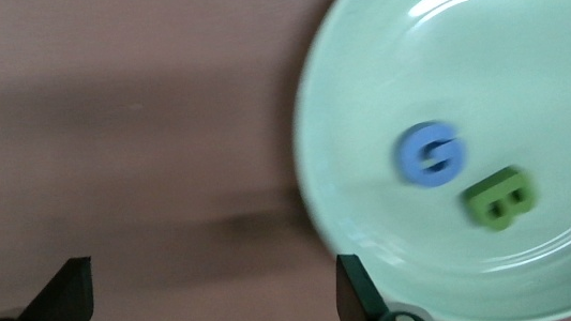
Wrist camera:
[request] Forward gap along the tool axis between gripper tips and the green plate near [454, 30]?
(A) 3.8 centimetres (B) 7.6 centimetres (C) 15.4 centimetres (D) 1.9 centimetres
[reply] A
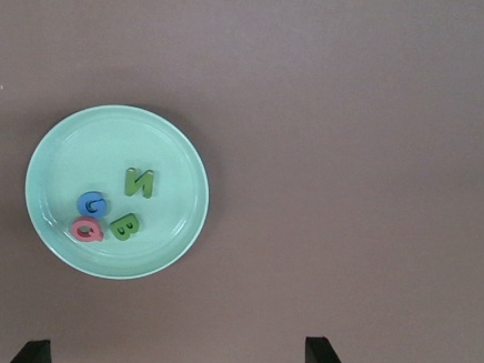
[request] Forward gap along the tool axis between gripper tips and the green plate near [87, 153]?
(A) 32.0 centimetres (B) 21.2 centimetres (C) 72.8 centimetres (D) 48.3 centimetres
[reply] A
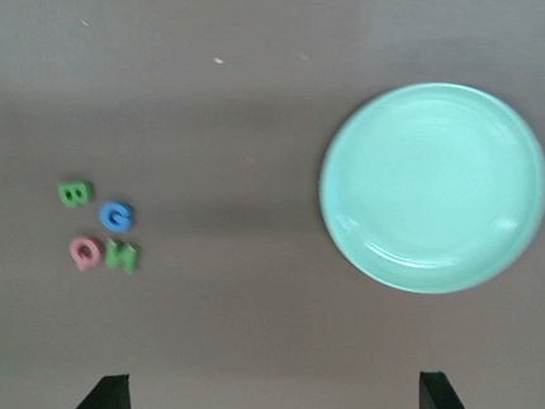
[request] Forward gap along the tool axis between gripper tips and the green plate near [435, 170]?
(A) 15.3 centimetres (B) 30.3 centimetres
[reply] B
